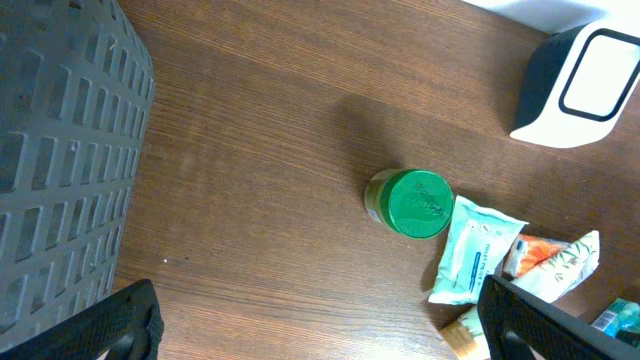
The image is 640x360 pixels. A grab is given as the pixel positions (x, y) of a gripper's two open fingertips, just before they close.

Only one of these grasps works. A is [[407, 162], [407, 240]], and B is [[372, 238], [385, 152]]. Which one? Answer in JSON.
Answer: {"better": "A", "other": "slips"}

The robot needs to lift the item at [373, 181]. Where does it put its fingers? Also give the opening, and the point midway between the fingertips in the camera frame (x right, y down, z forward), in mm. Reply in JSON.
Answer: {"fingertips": [[400, 244], [418, 160]], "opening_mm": 86, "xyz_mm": [90, 22, 327]}

